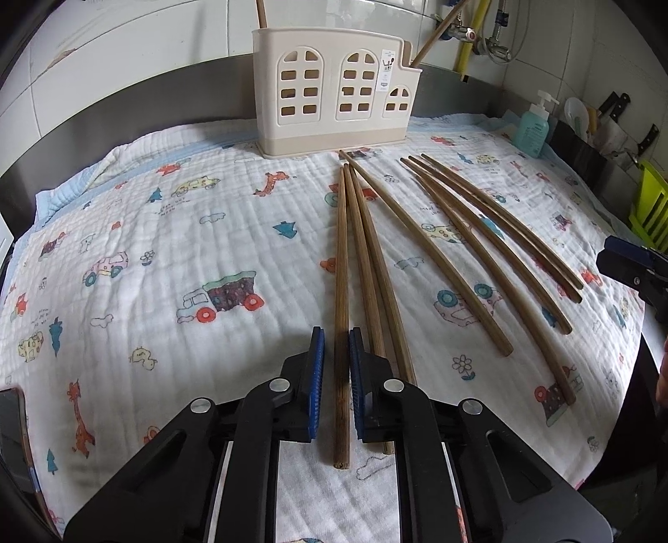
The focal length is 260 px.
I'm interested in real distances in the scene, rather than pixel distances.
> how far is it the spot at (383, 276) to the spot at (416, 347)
0.048 m
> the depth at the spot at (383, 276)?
0.155 m
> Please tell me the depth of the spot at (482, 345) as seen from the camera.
0.130 m
